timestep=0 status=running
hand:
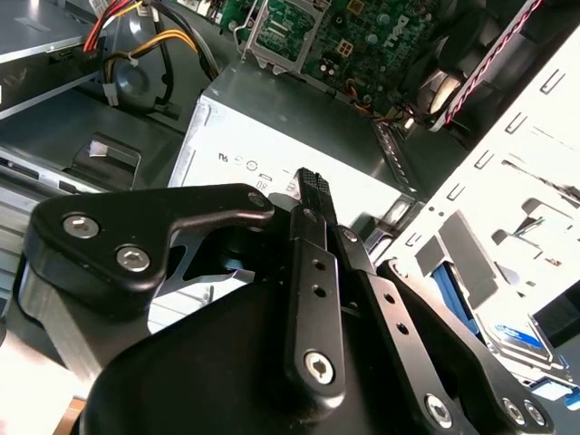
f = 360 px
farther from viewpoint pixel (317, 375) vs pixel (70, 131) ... pixel (70, 131)
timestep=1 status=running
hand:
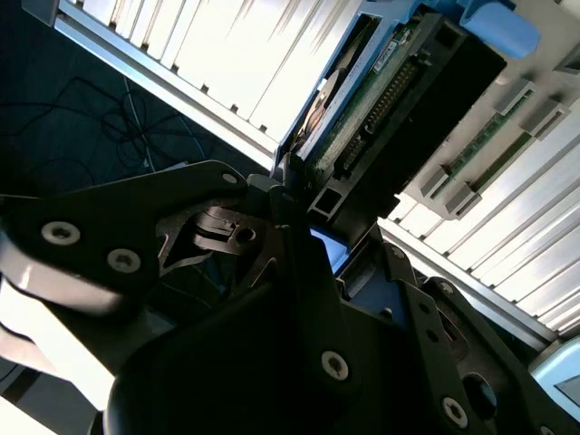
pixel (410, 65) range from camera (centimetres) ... 11.1
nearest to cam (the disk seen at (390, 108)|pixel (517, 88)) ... disk seen at (390, 108)
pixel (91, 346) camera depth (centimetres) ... 6.3
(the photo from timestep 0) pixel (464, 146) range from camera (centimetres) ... 20.0
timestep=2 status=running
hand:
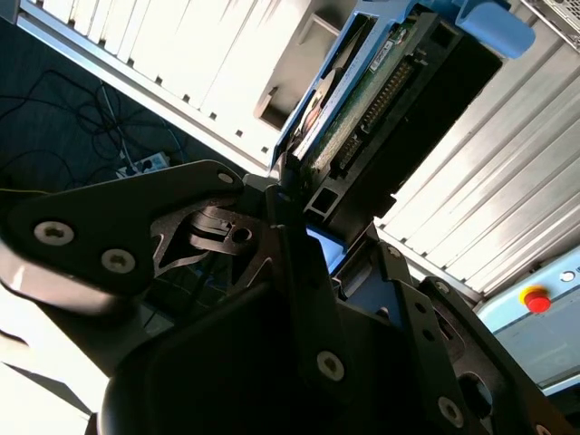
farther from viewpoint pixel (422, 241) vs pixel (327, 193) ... pixel (422, 241)
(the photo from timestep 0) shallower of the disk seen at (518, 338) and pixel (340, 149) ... pixel (340, 149)
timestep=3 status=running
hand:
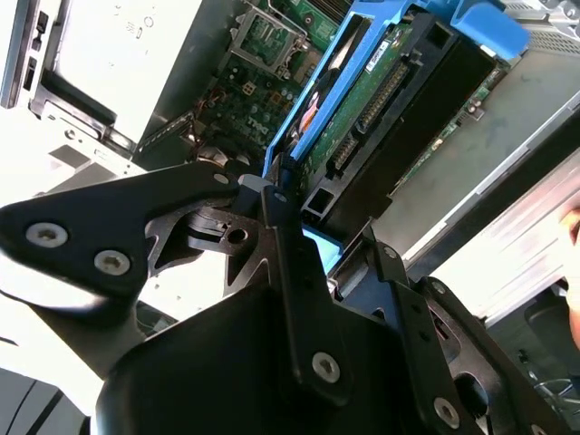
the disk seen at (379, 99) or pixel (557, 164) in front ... disk seen at (379, 99)
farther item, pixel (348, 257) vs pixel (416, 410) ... pixel (348, 257)
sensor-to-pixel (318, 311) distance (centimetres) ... 7.8
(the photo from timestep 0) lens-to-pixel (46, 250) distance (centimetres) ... 6.7
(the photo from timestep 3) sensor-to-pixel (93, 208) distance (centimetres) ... 7.8
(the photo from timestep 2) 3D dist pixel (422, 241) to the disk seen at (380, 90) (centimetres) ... 44.8
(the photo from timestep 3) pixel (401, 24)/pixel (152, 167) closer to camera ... pixel (401, 24)
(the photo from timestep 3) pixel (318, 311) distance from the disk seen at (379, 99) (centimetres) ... 7.2
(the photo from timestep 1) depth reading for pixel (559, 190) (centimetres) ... 39.8
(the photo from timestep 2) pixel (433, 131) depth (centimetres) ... 11.3
